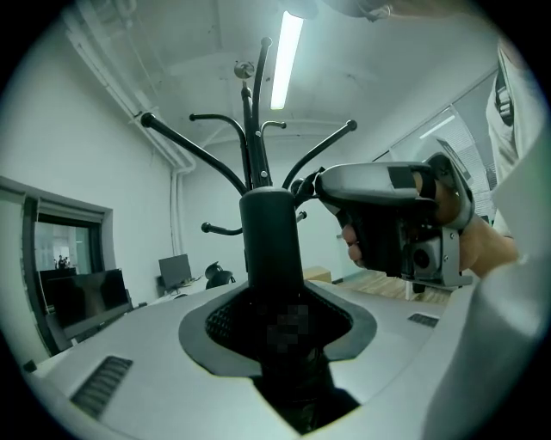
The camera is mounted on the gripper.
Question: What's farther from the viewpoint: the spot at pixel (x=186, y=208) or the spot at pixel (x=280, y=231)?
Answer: The spot at pixel (x=186, y=208).

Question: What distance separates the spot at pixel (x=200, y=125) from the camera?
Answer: 2.07 metres.

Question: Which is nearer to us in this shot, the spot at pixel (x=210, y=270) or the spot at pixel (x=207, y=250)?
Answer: The spot at pixel (x=210, y=270).

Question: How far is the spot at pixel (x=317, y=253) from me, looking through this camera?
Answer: 2.48 metres.

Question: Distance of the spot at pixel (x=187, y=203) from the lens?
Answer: 2.21 metres.

